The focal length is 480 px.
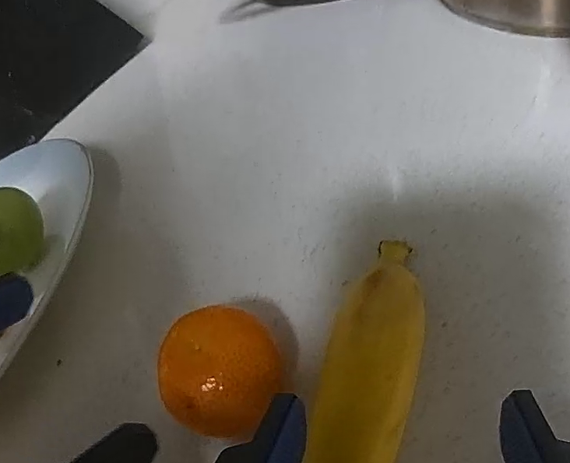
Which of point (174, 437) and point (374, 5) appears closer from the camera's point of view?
point (174, 437)

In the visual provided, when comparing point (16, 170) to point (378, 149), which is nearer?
point (378, 149)

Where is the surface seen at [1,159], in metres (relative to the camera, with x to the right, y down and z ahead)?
(-0.249, -0.066, 0.361)

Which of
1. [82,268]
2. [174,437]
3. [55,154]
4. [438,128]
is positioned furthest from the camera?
[55,154]

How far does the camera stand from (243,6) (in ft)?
1.273

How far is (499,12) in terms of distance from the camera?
24.5cm

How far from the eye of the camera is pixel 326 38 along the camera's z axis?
1.003ft

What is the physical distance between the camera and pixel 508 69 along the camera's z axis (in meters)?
0.232

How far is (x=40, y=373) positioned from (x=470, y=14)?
321 mm

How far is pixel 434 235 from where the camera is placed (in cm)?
18.5

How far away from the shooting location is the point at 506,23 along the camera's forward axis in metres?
0.248

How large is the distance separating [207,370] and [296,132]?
5.74 inches

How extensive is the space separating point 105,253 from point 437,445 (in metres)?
0.196

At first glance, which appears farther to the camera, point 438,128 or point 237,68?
point 237,68

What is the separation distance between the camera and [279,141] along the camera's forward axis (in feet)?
0.832

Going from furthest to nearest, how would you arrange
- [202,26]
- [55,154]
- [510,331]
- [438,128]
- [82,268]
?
1. [202,26]
2. [55,154]
3. [82,268]
4. [438,128]
5. [510,331]

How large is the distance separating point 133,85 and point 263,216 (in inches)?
8.39

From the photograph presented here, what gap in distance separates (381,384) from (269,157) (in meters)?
0.144

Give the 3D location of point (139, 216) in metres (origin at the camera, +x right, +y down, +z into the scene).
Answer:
(-0.082, -0.009, 0.260)

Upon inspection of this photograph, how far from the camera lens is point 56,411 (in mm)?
204

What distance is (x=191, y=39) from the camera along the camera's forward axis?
0.380 metres

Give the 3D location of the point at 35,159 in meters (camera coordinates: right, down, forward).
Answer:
(-0.185, -0.054, 0.314)

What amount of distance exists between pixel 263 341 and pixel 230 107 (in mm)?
178
